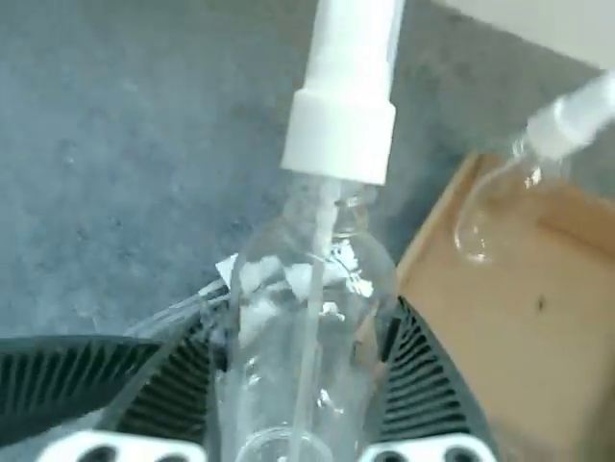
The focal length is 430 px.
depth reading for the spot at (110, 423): 7 cm
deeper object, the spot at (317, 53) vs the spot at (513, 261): the spot at (513, 261)
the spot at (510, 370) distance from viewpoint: 26 cm
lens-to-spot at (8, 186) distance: 34 cm
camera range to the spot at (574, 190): 26 cm
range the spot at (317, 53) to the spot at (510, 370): 23 cm
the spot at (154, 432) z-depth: 8 cm
